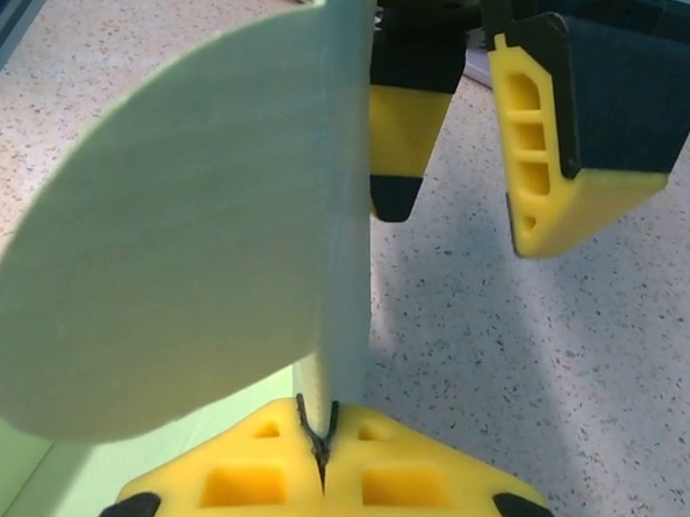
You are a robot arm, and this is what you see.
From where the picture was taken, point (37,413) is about 7 cm away.
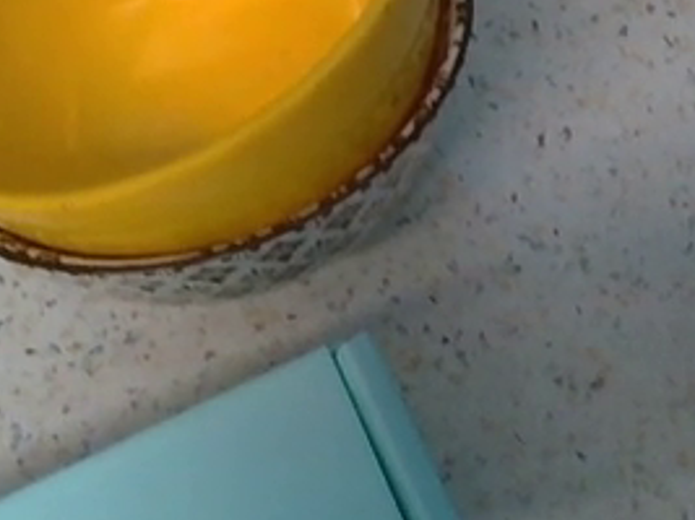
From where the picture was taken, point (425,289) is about 24 cm away.
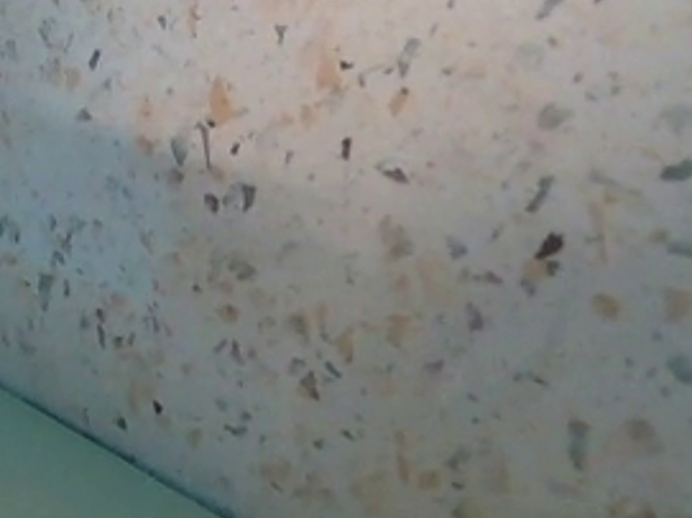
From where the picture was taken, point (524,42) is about 8 cm away.
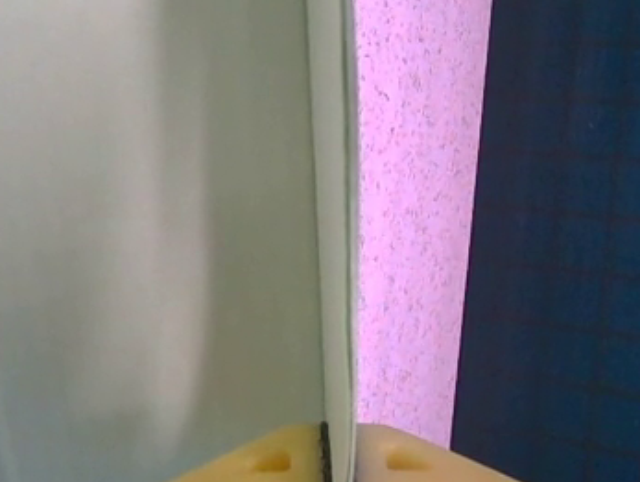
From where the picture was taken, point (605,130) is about 47 cm away.
